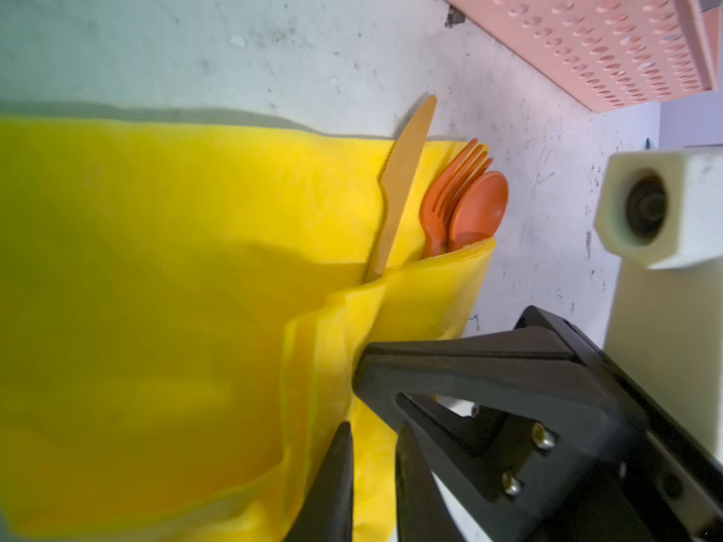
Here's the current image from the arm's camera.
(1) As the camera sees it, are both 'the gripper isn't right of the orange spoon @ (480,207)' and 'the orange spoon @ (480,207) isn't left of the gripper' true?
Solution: yes
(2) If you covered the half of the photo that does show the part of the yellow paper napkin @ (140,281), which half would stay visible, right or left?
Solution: right
